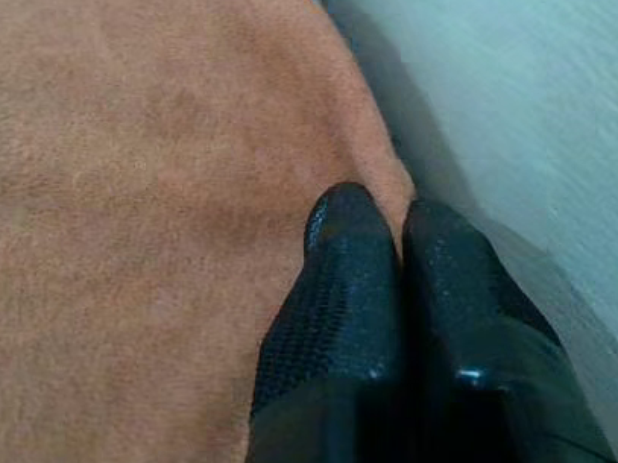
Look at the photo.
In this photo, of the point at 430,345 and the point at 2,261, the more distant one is the point at 2,261.
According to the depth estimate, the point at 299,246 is 104 millimeters from the camera.
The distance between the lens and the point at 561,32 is 81 millimeters.
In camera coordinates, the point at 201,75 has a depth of 113 millimeters.
